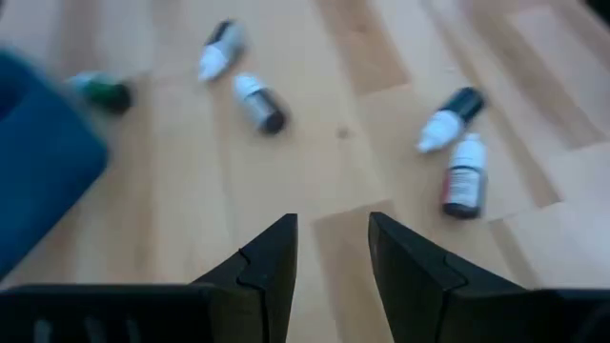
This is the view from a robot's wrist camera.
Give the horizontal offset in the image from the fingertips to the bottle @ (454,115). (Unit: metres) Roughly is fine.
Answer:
Right 0.07 metres
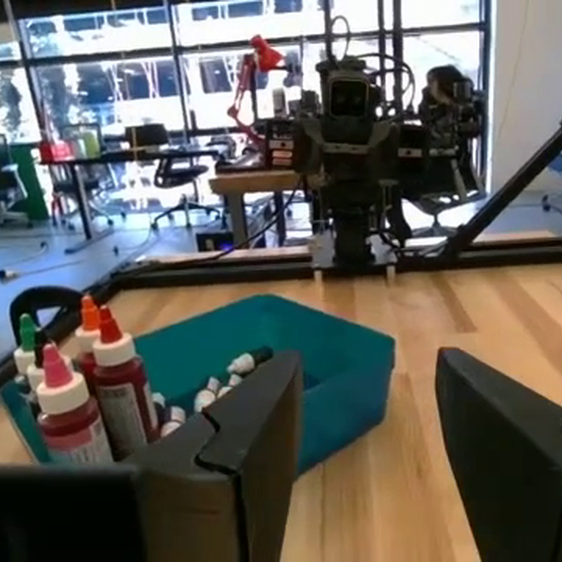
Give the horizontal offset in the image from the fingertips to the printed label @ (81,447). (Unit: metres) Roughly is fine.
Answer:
Left 0.16 metres
